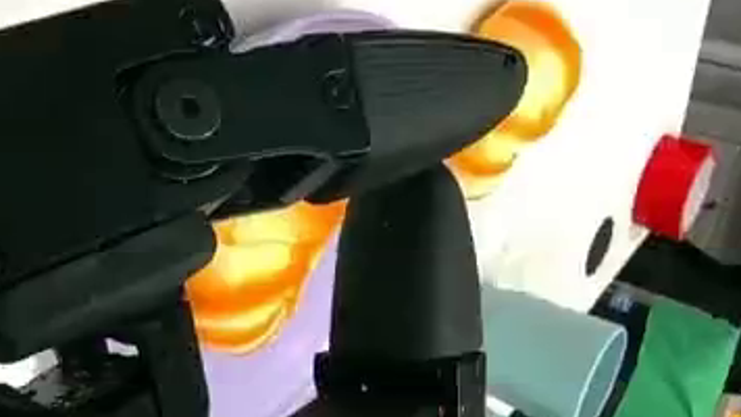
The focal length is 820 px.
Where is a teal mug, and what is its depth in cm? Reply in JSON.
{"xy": [550, 370], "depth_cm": 50.2}
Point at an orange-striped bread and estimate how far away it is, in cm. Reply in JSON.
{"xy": [242, 284], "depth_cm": 27.2}
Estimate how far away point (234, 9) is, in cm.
26.8
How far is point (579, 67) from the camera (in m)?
0.426
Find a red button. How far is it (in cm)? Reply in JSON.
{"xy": [673, 188], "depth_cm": 75.8}
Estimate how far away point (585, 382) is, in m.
0.491
